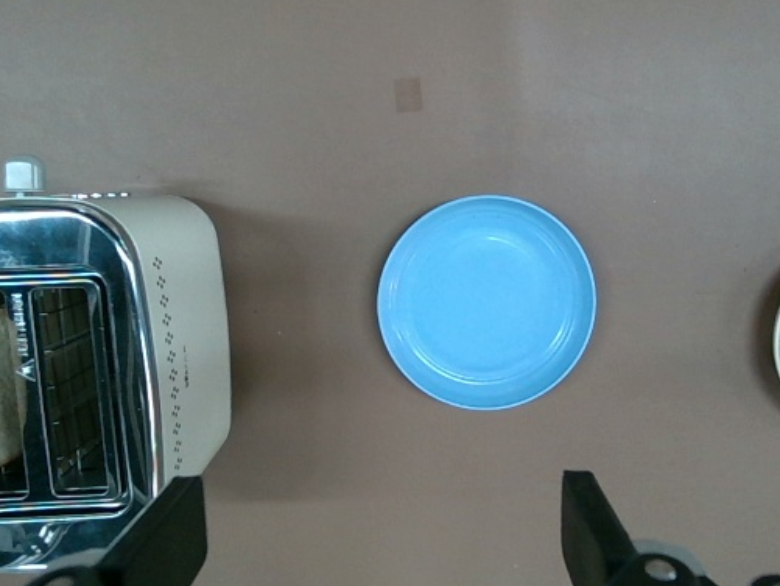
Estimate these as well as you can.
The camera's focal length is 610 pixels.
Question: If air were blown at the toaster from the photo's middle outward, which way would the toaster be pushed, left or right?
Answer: left

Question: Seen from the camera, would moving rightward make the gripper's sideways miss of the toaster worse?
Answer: yes

